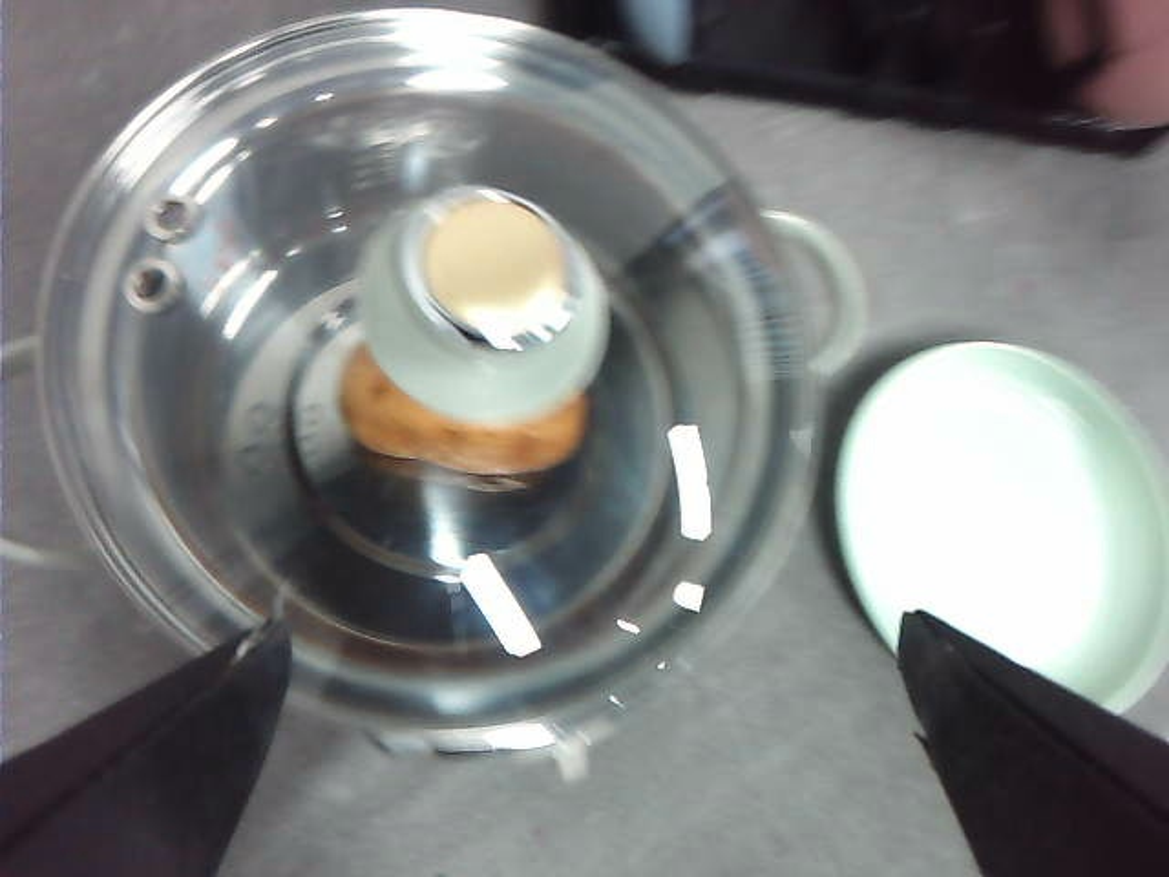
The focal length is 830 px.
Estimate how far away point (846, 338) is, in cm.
32.7
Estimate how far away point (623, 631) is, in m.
0.272
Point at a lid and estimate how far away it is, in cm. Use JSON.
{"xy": [232, 306], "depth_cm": 31.5}
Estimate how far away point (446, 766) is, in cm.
36.6
